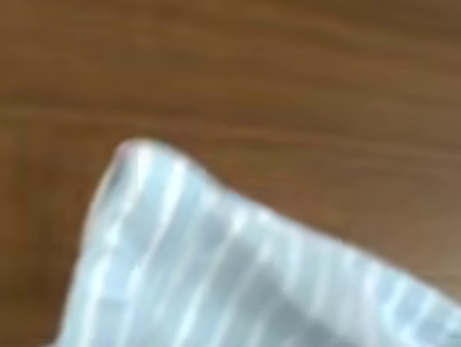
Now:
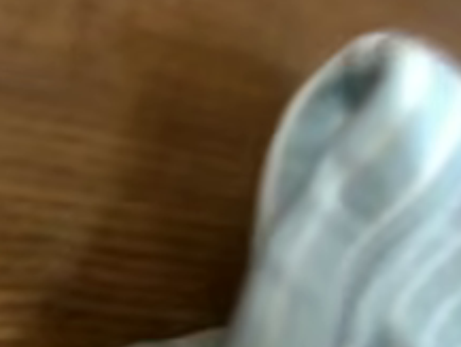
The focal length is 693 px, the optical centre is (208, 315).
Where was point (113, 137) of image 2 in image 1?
out of view
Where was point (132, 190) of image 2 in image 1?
out of view
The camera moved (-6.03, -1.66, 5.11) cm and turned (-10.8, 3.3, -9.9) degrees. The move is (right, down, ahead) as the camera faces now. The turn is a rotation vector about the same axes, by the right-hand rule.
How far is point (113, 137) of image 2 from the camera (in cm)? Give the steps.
Same point in image 1: out of view, so can't triangulate
Estimated depth ≈ 11.2 cm
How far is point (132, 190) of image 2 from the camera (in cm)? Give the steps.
Same point in image 1: out of view, so can't triangulate
Estimated depth ≈ 11.5 cm
